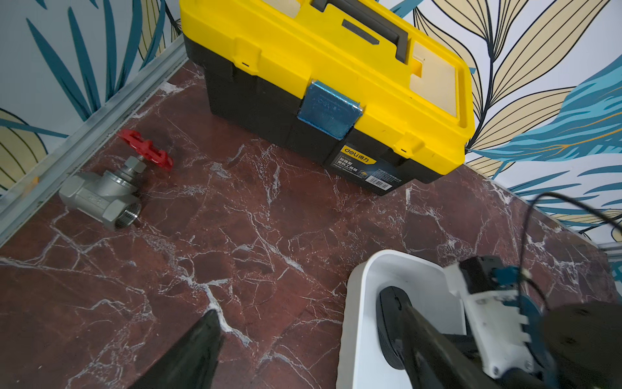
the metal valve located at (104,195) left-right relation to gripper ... Left
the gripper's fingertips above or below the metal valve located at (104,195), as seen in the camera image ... Below
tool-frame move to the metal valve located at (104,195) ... Left: 0.225 m, then down: 0.020 m, then forward: 0.149 m
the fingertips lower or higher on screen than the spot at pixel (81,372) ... Higher
